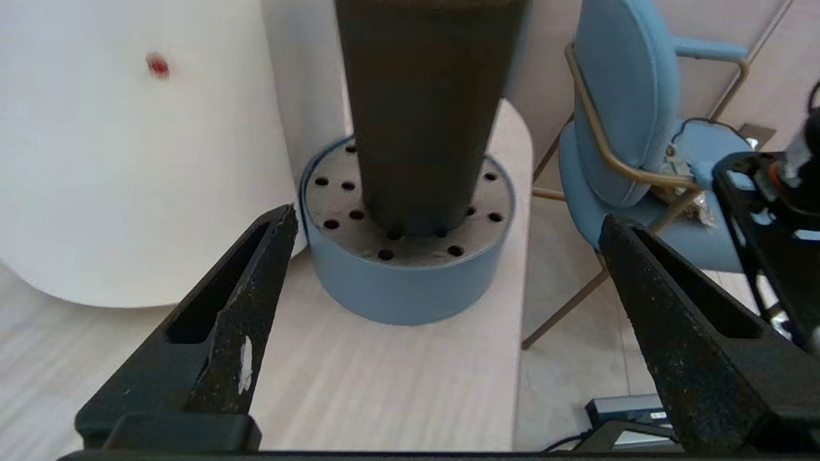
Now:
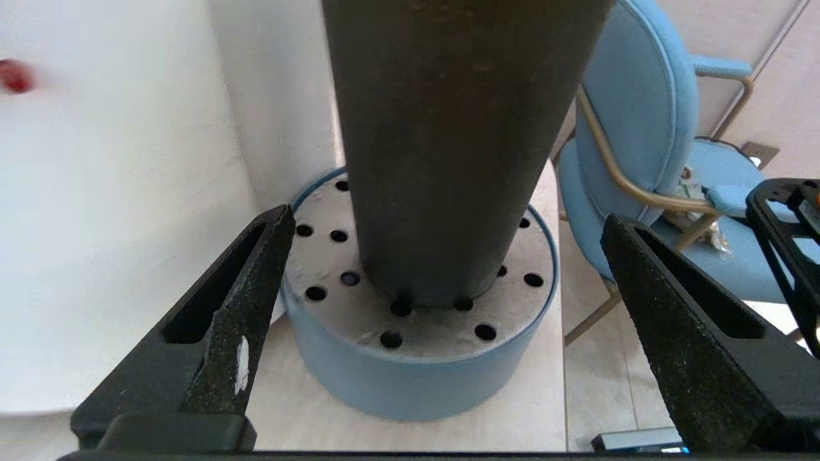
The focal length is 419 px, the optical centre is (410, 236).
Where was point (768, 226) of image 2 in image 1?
[729, 198]
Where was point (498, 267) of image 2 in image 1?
[466, 207]
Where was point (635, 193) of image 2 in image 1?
[622, 169]
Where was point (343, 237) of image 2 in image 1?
[351, 186]
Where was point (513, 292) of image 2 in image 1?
[479, 225]
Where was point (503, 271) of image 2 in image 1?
[471, 212]
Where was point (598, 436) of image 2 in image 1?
[591, 402]
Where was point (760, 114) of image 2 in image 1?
[757, 96]
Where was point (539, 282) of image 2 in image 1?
[500, 218]
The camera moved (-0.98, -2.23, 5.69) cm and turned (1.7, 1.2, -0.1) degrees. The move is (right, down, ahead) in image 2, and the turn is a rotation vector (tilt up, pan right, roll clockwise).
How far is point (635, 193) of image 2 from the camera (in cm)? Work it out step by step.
In image 1: (622, 169)
Lens distortion: small
Without the rotation = (622, 169) rotated by (-1.7, -1.2, 0.1) degrees = (610, 183)
Disparity in x = 610 - 635 = -25 px
Pixels from centre = 610 - 410 = 200 px
Depth = (focal length * move right - pixels from centre * move ahead) / disparity = (419 * (-0.98) - 200 * 5.69) / (-25) = (-410.62 - 1138) / (-25) = -1548.62 / (-25) = 61.9 cm
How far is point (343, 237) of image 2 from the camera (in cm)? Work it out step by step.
In image 1: (351, 186)
Lens distortion: small
Without the rotation = (351, 186) rotated by (-1.7, -1.2, 0.1) degrees = (342, 198)
Disparity in y = 198 - 237 = -39 px
Pixels from centre = 198 - 236 = -38 px
Depth = (focal length * move down - pixels from centre * move ahead) / disparity = (419 * (-2.23) - (-38) * 5.69) / (-39) = (-934.37 - (-216.22)) / (-39) = -718.15 / (-39) = 18.4 cm
